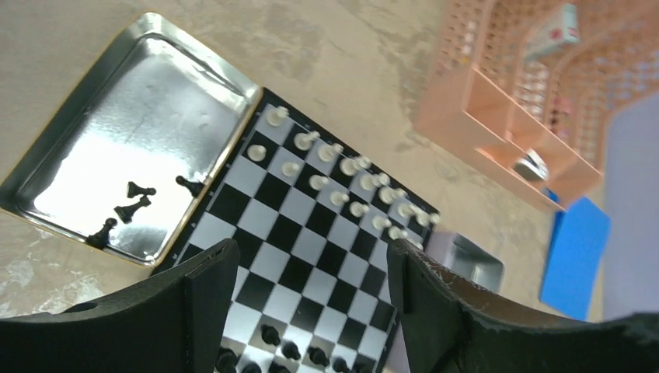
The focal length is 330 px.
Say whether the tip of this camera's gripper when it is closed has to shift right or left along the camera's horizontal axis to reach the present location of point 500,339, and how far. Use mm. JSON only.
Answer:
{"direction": "right", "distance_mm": 36}

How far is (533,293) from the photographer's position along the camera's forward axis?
57.2 cm

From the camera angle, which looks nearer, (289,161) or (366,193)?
(289,161)

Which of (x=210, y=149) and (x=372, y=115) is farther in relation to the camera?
(x=372, y=115)

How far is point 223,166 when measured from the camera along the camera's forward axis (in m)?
0.324

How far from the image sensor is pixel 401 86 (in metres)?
0.464

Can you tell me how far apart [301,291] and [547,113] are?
1.662 feet

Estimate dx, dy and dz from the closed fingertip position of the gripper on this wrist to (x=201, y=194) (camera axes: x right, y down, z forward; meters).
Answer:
(-0.115, -0.020, 0.160)

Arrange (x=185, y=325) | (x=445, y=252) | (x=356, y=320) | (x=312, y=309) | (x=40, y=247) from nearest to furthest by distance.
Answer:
(x=185, y=325) → (x=40, y=247) → (x=312, y=309) → (x=356, y=320) → (x=445, y=252)

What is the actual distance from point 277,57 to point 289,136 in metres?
0.096

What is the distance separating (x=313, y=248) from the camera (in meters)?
0.362

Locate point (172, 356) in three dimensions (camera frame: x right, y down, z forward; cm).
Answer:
(-4.2, 4.3, 8.6)

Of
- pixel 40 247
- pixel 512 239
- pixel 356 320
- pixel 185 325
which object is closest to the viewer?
pixel 185 325

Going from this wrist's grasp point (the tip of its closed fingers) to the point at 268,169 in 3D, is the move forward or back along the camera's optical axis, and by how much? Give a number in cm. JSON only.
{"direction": "forward", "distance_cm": 19.7}

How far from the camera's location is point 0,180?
220 millimetres

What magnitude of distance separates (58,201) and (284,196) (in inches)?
7.53

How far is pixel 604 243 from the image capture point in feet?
2.187

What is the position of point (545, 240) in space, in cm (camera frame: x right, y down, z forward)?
(38.2, 9.2, 60.1)

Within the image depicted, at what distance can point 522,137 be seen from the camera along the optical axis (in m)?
0.495

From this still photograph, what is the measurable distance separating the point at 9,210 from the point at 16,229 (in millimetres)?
45

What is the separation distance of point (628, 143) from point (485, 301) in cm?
92.4

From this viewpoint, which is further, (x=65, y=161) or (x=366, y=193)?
(x=366, y=193)

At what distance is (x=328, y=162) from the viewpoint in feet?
1.244

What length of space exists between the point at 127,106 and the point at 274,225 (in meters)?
0.175

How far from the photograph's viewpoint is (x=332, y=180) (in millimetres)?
380

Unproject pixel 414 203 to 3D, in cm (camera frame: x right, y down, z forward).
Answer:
(10.4, 1.9, 43.6)

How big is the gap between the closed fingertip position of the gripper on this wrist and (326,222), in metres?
0.225
